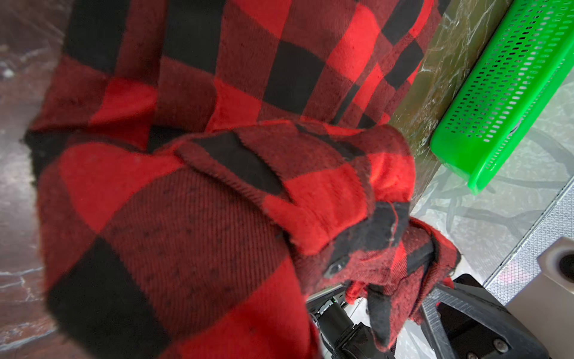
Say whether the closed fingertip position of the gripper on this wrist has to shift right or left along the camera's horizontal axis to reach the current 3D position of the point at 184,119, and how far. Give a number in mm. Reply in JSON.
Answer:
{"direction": "left", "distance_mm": 53}

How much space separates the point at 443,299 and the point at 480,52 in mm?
422

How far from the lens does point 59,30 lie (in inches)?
2.87

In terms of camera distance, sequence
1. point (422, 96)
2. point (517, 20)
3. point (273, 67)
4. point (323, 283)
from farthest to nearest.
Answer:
point (517, 20) → point (422, 96) → point (273, 67) → point (323, 283)

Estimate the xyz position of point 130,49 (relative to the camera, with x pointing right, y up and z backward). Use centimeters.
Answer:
(-6.4, 4.9, -8.2)

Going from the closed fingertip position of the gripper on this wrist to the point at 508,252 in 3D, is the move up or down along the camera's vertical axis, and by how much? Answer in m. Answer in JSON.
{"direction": "down", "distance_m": 0.111}

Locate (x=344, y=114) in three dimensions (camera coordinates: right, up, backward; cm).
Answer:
(5.1, 5.2, -17.5)

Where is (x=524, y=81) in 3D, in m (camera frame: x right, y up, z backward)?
(0.355, 0.136, -0.299)

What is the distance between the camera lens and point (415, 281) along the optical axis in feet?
0.383

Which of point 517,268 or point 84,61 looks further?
point 517,268

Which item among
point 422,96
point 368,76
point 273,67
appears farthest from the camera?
point 422,96

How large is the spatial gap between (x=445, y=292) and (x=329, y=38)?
188 mm

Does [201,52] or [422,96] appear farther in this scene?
[422,96]

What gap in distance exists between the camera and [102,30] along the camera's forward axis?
7.6cm

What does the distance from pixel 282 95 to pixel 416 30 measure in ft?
0.492

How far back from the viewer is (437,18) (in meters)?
0.194

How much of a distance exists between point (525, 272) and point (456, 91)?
1.276ft

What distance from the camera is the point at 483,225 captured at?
1.682 ft

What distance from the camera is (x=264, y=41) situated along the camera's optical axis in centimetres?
11.0

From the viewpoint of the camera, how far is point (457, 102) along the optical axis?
363 mm

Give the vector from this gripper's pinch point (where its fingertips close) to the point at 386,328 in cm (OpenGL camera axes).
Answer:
(5.9, -3.0, -2.1)

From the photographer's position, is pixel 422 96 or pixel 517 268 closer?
pixel 422 96

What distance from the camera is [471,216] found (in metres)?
0.530

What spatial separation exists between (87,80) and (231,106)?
0.061 meters

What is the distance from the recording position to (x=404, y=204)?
9.7 cm

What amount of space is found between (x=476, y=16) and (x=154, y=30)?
41.7 centimetres

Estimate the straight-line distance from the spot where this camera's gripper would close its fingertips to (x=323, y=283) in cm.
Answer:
2.7
